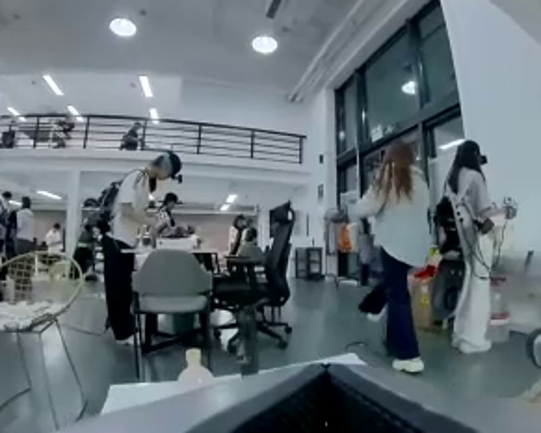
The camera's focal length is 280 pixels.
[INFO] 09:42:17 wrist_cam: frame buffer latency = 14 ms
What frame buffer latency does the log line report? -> The log line reports a frame buffer latency of 14 ms.
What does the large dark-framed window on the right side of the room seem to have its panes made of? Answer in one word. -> Glass
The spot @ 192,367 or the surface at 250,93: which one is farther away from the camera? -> surface at 250,93
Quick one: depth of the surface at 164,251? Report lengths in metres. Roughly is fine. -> 1.6
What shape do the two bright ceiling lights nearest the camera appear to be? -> Round or oval
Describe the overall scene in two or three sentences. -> This is a large, high-ceilinged indoor workspace with several people standing around, some of them wearing backpacks and gear on their heads. Chairs and a cluttered table sit in the middle of the room, and a railed upper level runs along the back. Tall dark-framed windows rise on the right.
